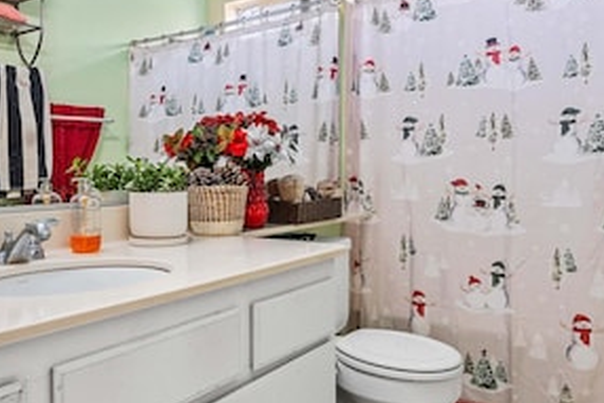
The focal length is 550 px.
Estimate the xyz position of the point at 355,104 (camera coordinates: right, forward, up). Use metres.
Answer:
(0.21, 2.34, 0.41)

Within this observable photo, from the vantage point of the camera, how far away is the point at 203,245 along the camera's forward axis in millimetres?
1533

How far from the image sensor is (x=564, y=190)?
2.02 meters

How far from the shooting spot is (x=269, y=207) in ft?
6.46

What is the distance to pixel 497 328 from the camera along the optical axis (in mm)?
2176

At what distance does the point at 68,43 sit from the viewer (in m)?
1.31

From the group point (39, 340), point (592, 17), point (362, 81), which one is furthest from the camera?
point (362, 81)

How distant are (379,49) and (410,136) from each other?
38 cm

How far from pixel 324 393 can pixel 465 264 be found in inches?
37.3

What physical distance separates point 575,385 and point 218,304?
156 cm

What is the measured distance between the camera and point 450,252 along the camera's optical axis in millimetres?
2217

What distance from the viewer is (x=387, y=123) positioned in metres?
2.28

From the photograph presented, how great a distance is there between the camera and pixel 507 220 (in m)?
2.12

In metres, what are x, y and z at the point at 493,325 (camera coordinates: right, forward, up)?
(0.71, 2.18, -0.47)

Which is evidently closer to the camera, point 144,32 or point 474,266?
point 144,32

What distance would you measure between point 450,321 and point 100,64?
5.33ft

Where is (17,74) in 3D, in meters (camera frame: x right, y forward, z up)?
(-0.65, 1.20, 0.29)

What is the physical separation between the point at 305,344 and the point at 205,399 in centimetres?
36

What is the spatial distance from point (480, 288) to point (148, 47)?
1496mm

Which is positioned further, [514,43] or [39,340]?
[514,43]

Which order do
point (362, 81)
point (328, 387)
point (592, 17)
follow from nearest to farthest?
point (328, 387), point (592, 17), point (362, 81)

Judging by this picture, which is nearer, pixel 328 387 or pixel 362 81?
pixel 328 387

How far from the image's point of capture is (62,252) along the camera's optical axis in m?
1.40
